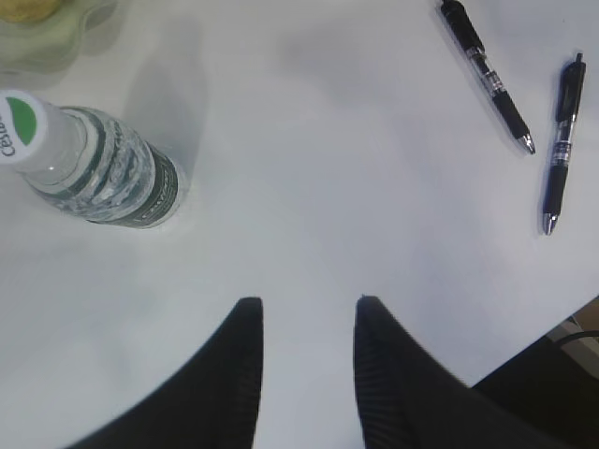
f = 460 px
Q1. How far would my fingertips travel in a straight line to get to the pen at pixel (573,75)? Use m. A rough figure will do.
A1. 0.35 meters.

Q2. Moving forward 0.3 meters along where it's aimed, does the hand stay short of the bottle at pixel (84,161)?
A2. No.

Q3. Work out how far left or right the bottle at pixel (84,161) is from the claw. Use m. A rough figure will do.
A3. 0.11 meters to the left.

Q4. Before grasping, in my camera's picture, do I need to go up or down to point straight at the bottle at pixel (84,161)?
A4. Up.

